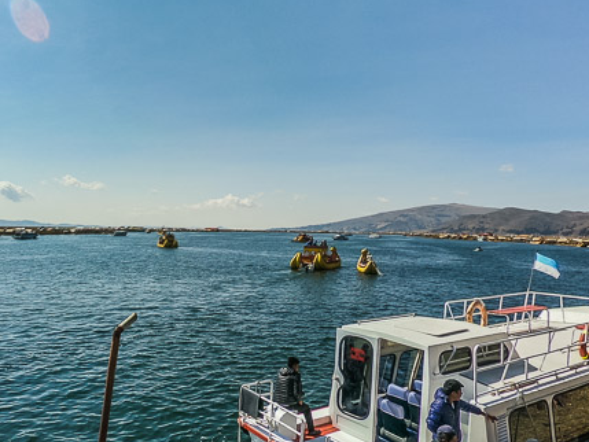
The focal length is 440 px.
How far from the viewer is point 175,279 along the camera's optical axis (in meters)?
54.6

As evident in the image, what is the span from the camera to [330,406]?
12170 mm

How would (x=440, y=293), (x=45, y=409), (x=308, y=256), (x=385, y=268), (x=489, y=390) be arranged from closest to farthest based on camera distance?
1. (x=489, y=390)
2. (x=45, y=409)
3. (x=440, y=293)
4. (x=308, y=256)
5. (x=385, y=268)

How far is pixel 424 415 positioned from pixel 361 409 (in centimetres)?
182

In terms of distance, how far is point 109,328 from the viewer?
92.3 feet

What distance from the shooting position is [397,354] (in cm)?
1101

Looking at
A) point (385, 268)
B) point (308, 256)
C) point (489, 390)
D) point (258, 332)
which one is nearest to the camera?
point (489, 390)

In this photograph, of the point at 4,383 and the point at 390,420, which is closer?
the point at 390,420

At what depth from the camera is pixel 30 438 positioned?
13.6m

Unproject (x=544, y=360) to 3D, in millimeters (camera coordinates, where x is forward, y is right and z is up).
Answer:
(12699, 6509, -3778)

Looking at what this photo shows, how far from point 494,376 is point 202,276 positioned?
50275 mm

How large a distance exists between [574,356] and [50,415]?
56.9ft

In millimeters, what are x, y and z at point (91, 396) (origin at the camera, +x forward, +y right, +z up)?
(17333, -8538, -7356)

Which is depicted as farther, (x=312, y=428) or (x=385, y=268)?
(x=385, y=268)

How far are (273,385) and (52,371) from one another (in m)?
13.9

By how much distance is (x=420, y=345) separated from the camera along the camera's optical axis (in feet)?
31.9

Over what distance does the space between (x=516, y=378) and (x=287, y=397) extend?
5.47 meters

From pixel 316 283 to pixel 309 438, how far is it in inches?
1737

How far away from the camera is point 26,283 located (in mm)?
46564

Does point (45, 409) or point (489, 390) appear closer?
point (489, 390)

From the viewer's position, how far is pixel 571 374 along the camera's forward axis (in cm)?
1174

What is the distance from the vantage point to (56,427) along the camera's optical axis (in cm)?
1457

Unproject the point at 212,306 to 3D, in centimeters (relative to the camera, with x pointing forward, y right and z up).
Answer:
(3759, -745, -763)
